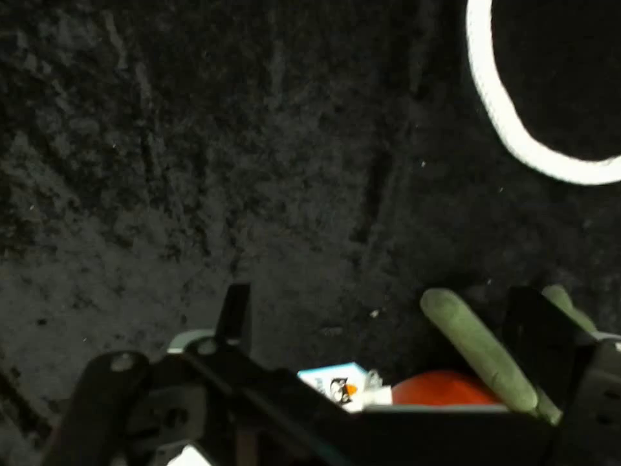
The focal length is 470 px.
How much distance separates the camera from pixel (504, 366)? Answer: Approx. 24.8 cm
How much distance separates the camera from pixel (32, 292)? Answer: Approx. 32.4 cm
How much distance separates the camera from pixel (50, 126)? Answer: Approx. 32.1 cm
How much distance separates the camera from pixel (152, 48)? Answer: Approx. 31.4 cm
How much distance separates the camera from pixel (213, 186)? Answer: Approx. 31.5 cm
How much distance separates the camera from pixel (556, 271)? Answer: Approx. 30.0 cm
